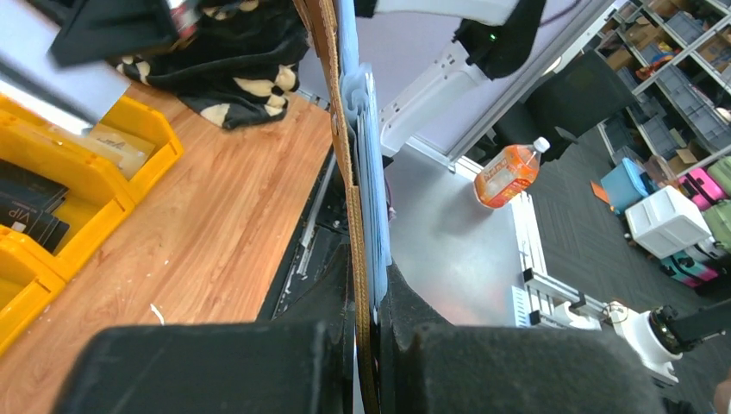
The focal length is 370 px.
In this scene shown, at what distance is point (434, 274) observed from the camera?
2.351 ft

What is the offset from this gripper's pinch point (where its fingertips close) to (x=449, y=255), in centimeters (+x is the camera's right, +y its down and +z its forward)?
(16.0, 7.4, 62.0)

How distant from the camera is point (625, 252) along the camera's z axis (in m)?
3.234

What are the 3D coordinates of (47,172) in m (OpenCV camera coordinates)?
(-0.392, -0.046, 0.444)

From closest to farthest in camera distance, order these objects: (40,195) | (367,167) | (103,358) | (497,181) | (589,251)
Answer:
1. (103,358)
2. (367,167)
3. (40,195)
4. (497,181)
5. (589,251)

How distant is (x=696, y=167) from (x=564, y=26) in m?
3.966

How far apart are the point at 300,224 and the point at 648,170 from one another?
454.4cm

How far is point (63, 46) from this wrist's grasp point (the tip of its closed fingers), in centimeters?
27.4

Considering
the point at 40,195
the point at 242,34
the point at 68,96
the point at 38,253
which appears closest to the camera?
the point at 68,96

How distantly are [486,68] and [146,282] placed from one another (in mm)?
515

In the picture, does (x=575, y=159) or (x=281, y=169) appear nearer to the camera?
(x=281, y=169)

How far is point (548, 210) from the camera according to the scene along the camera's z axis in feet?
9.678

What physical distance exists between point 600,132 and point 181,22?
5549 mm

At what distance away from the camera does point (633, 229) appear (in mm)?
3322

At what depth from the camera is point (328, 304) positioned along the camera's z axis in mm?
89

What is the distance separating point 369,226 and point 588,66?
2884 millimetres

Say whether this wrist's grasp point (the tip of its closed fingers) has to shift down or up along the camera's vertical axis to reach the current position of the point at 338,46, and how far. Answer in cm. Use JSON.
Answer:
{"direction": "up", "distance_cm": 6.4}

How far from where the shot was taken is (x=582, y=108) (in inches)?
91.69

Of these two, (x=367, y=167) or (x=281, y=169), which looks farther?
(x=281, y=169)

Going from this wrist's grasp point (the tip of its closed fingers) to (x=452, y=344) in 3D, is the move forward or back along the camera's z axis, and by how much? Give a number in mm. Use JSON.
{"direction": "back", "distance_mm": 116}

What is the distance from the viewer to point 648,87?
4650mm

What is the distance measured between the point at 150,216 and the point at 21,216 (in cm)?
13.3

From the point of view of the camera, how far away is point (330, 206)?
68.5 centimetres

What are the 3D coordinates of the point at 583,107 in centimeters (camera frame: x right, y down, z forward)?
(132.9, -65.1, 232.5)

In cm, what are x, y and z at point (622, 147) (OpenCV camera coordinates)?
(294.4, -74.9, 432.8)

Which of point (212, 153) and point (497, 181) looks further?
point (497, 181)

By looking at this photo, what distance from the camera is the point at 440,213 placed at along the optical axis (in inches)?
32.94
